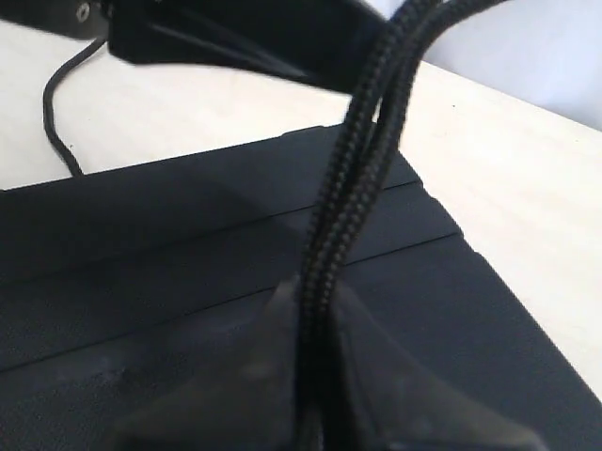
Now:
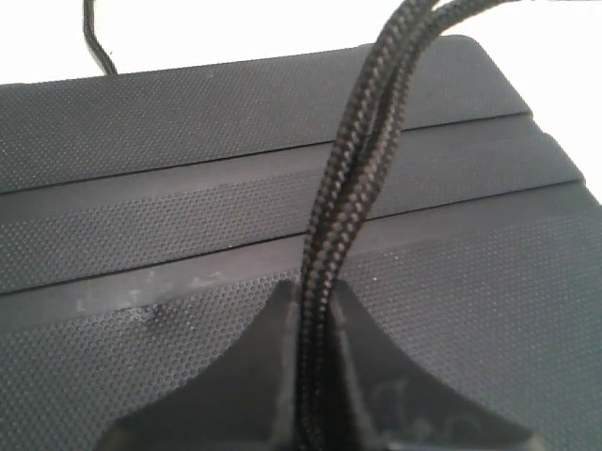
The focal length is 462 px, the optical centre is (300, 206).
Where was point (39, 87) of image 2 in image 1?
[15, 194]
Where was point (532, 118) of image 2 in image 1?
[423, 186]
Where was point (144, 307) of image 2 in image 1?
[114, 371]
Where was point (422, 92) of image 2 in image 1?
hidden
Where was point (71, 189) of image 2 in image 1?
[49, 278]
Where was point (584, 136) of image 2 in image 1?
[487, 187]
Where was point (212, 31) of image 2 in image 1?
[164, 121]
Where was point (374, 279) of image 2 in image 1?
hidden
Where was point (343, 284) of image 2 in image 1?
on the gripper
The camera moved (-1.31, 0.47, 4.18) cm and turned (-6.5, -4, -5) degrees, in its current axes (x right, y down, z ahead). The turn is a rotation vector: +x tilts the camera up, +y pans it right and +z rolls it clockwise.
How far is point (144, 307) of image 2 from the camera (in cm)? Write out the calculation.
Same point in image 1: (114, 371)
Lens distortion: small
Corrected for the turn = (114, 371) rotated by (6.5, 4, 5) degrees = (145, 296)
Disparity in y = 296 - 307 = -11 px
Pixels from centre = 296 - 206 = 90 px
Depth = (focal length * move down - pixels from centre * move ahead) / disparity = (462 * 0.47 - 90 * 4.18) / (-11) = (217.14 - 376.2) / (-11) = -159.06 / (-11) = 14.5 cm
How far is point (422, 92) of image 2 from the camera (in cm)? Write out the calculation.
Same point in image 1: hidden, so can't triangulate
Depth by eye: about 20.3 cm
